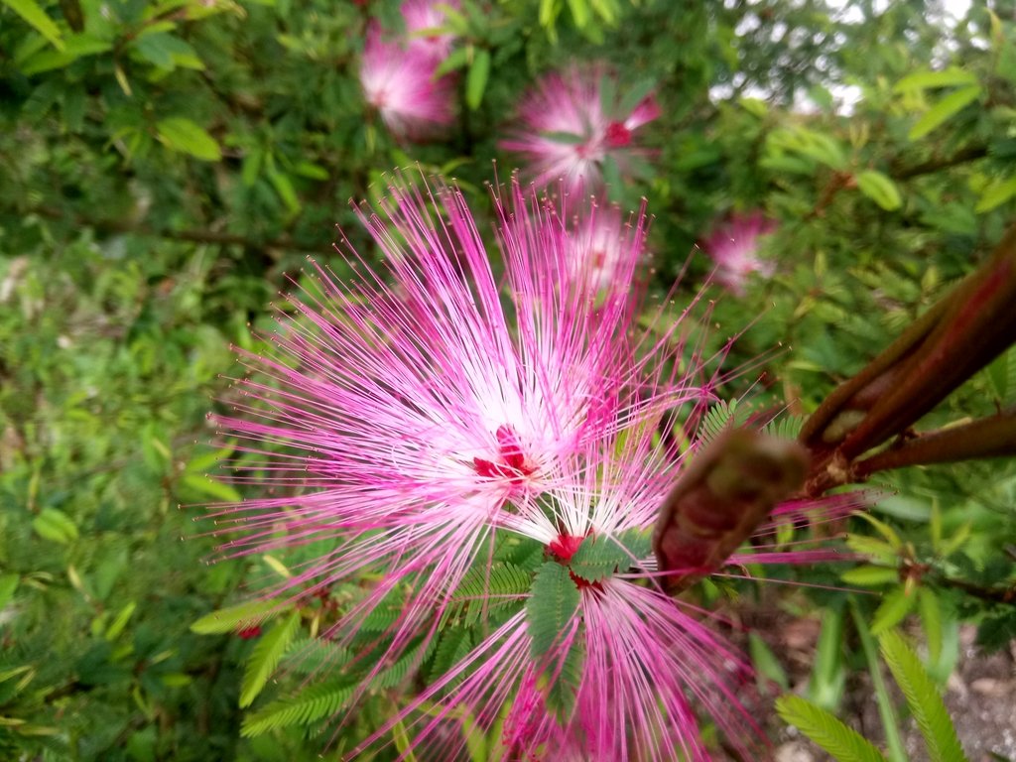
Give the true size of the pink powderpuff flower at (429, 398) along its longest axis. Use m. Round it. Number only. 0.07
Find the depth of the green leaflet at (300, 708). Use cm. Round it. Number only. 10
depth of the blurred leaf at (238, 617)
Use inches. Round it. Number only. 4
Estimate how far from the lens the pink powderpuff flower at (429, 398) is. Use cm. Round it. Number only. 10
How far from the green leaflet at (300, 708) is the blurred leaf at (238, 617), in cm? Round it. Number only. 2
